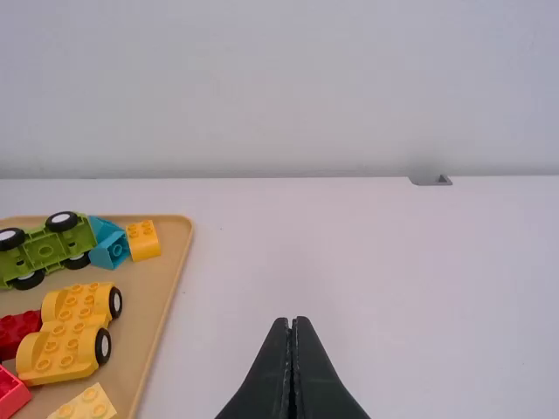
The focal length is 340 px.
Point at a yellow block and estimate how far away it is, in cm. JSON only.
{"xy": [142, 241], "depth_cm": 38.6}
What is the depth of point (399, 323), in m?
0.319
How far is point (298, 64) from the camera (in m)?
0.493
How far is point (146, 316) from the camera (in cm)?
31.8
